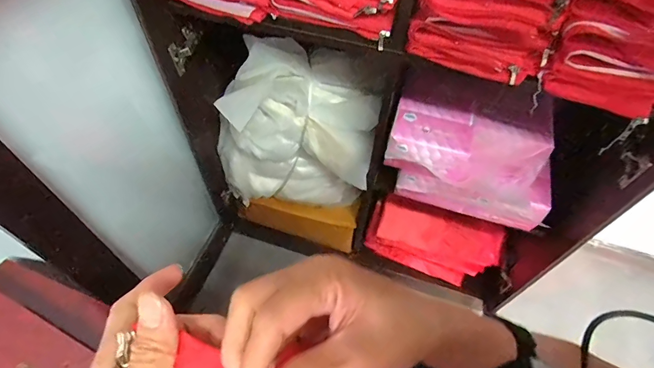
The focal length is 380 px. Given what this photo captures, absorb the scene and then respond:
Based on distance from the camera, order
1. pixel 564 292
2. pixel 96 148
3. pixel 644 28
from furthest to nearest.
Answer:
1. pixel 564 292
2. pixel 96 148
3. pixel 644 28

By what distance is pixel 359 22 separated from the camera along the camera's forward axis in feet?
1.823

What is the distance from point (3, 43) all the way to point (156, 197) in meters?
0.451

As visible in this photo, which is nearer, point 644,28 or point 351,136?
point 644,28

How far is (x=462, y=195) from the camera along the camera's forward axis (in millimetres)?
710

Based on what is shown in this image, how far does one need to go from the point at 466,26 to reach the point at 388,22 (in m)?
0.107

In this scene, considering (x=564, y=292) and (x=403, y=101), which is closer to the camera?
(x=403, y=101)

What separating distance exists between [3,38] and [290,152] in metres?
0.612

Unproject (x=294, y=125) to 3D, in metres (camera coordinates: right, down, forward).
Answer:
(-0.068, -0.122, 0.786)

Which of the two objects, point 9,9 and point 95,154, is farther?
point 95,154

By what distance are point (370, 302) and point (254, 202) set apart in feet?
2.901

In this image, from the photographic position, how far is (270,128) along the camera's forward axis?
0.779 meters

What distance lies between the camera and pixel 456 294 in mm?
1108

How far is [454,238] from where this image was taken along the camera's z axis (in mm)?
1048

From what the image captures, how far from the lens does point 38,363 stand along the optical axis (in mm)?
388

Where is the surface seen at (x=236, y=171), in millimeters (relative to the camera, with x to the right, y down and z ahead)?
(-232, -32, 971)

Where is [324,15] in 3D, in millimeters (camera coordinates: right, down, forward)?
(-3, -252, 563)

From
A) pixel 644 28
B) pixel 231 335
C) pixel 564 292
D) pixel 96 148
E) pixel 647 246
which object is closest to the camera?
pixel 231 335

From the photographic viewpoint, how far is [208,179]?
0.968m

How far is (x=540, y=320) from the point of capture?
1.585m

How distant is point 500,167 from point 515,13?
30.0 cm

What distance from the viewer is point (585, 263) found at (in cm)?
136.8

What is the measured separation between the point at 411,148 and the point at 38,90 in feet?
2.620
